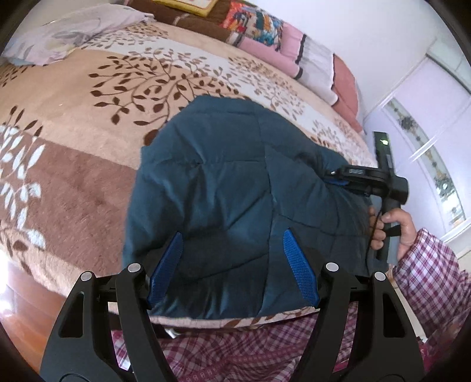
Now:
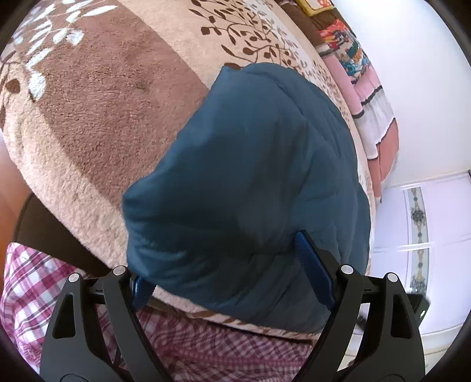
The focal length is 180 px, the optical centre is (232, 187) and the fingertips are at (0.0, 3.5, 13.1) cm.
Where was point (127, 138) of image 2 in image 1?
[113, 242]
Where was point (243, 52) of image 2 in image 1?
[154, 112]
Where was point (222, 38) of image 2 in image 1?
[132, 114]
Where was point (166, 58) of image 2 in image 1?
[101, 169]
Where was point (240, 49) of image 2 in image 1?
[151, 111]
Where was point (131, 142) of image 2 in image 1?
[116, 242]
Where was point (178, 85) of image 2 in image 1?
[120, 186]
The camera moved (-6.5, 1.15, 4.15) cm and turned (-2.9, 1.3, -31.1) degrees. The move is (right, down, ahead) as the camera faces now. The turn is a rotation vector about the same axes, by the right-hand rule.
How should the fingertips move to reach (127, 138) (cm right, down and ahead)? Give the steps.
In image 1: (113, 242)
Lens distortion: too large to triangulate
Estimated depth ≈ 11.2 cm
Right of the camera ≈ -7.6 cm
Down from the camera ≈ -3.6 cm
From the fingertips = (right, down, depth) − fingertips = (-7.6, -3.6, 11.2) − (0.0, 3.5, 13.1) = (-7.6, -7.1, -1.9) cm
Between the fingers? no
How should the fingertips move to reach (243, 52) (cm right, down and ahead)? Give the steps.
In image 1: (154, 112)
Lens distortion: too large to triangulate
Estimated depth ≈ 20.8 cm
Right of the camera ≈ 1.6 cm
Down from the camera ≈ -19.8 cm
From the fingertips = (right, down, depth) − fingertips = (1.6, -19.8, 20.8) − (0.0, 3.5, 13.1) = (1.6, -23.3, 7.7) cm
Between the fingers? no
